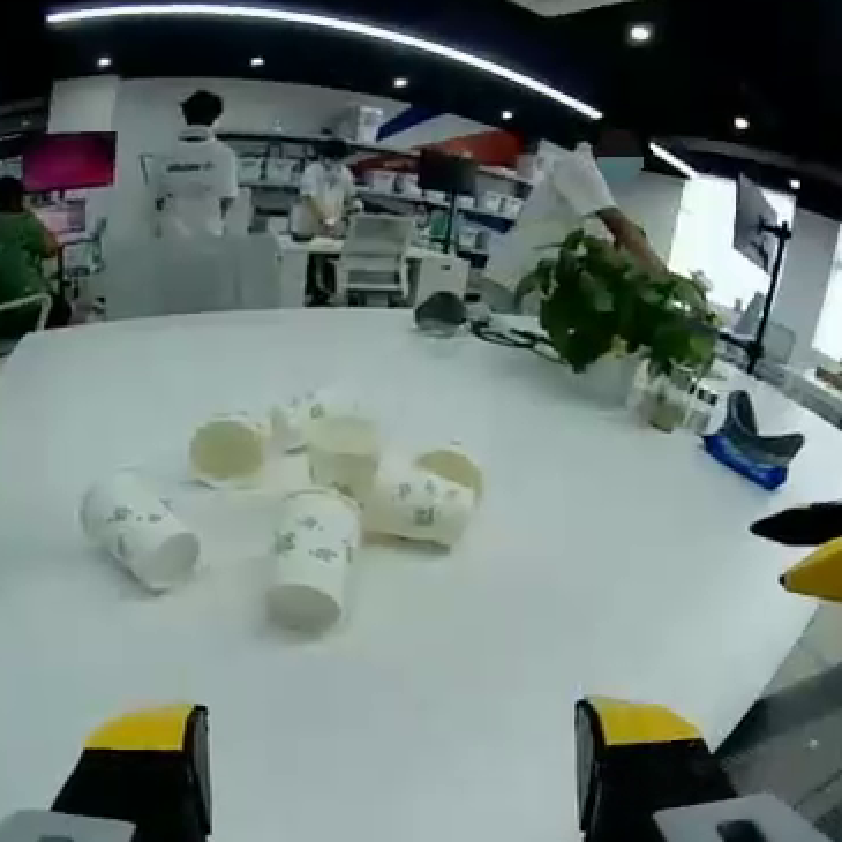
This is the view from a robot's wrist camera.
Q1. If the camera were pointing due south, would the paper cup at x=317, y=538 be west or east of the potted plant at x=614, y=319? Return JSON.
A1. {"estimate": "east"}

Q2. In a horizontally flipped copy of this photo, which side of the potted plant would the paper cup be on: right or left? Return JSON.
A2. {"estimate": "right"}

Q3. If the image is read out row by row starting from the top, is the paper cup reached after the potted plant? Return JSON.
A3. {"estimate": "yes"}

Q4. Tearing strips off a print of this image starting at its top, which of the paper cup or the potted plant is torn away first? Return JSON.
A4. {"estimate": "the potted plant"}

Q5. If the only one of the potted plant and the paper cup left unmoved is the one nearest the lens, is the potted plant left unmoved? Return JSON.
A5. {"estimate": "no"}

